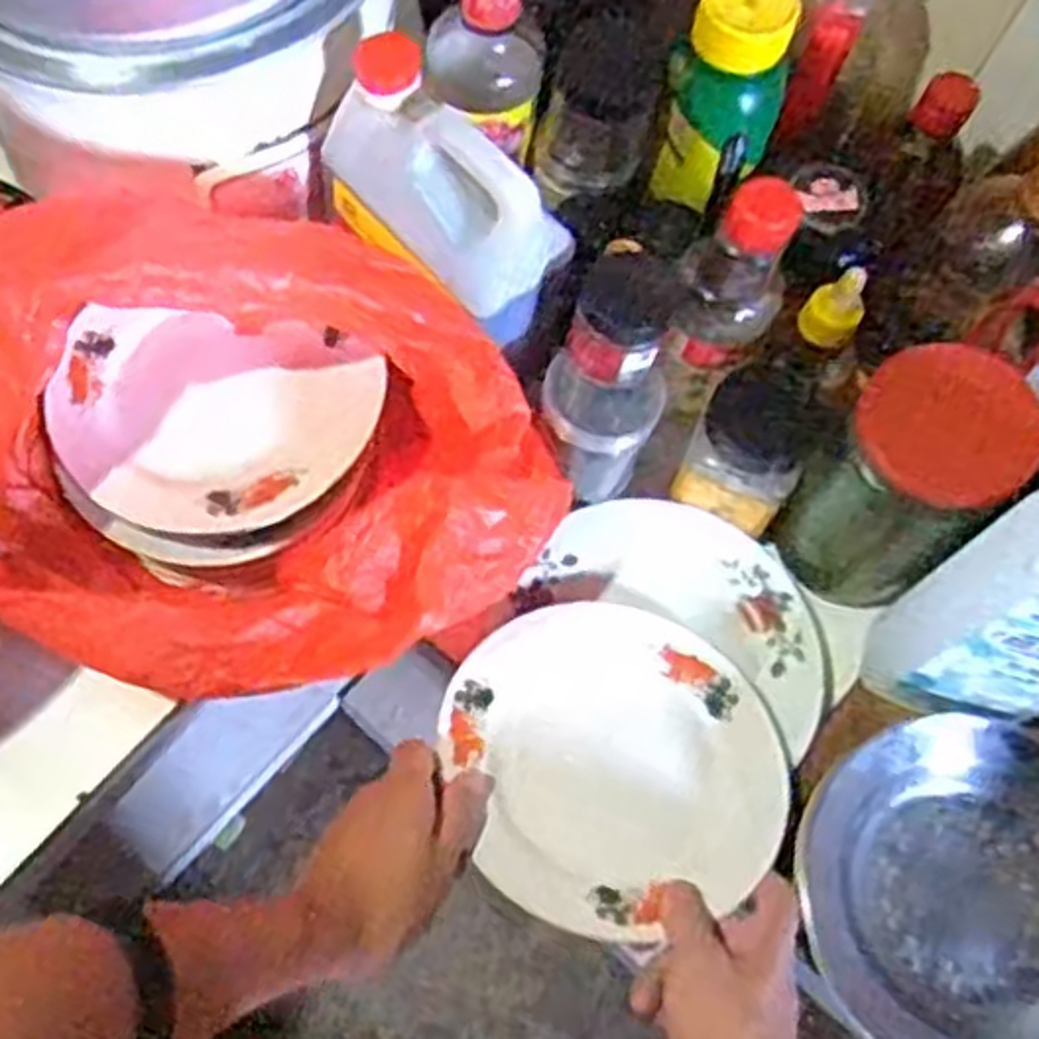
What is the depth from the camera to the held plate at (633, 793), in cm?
67.5
